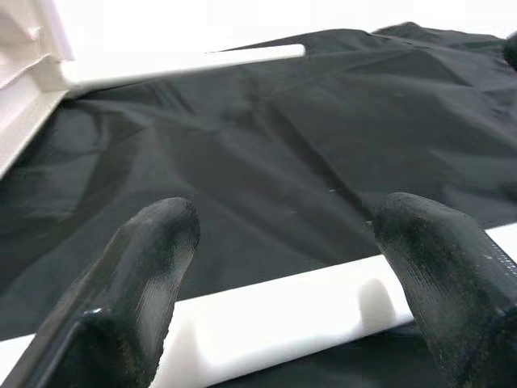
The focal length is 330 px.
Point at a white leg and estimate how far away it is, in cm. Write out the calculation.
Pixel: (275, 318)
Edge pixels: (265, 282), (284, 362)
Span in pixels = sqrt((284 - 265)^2 + (362 - 282)^2) = 82 px
Real span: about 3.0 cm
Distance = focal length * real span / span in pixels = 330 * 3.0 / 82 = 12.1 cm
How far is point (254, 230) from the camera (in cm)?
20.6
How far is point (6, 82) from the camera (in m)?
0.299
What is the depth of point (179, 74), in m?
0.513
